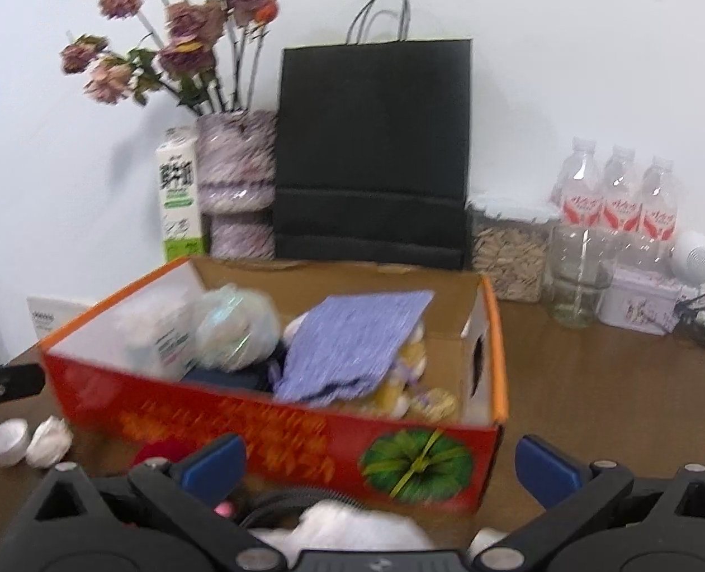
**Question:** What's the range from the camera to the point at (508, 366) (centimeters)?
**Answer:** 36.0

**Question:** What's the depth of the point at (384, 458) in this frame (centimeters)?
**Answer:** 19.7

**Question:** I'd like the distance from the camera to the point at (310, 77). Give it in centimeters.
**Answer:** 49.5

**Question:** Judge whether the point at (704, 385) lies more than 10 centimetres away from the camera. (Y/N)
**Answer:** Y

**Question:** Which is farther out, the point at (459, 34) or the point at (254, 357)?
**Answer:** point at (459, 34)

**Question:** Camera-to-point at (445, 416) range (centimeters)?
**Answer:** 28.9

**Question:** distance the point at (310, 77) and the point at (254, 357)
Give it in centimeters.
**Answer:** 38.7

